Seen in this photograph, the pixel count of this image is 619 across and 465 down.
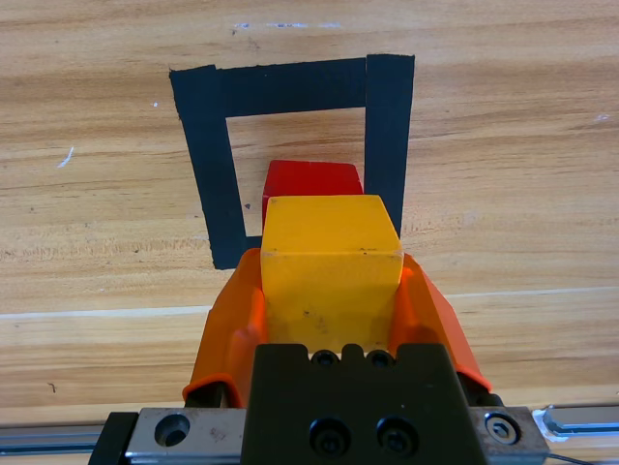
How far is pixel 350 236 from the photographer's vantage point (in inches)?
4.50

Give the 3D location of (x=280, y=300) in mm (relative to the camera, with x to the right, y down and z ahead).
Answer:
(-9, 18, 115)

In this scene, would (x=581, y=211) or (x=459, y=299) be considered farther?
(x=459, y=299)

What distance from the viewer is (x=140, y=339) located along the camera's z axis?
0.797 feet

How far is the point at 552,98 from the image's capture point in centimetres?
16.4

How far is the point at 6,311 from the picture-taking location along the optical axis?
23.1cm

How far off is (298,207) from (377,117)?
6.8 cm

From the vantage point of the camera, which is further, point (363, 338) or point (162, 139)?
point (162, 139)

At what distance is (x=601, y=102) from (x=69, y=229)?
0.26 metres

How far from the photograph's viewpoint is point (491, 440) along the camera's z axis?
0.07 metres

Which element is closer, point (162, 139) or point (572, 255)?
point (162, 139)

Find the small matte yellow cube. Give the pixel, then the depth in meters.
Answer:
[332,266], 0.109 meters

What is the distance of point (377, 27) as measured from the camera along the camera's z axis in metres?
0.15

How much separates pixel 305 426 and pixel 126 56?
0.16 meters

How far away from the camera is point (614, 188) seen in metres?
0.19

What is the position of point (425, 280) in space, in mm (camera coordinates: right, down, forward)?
(35, 12, 115)

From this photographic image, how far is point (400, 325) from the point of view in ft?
0.36

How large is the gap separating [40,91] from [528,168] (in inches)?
8.85
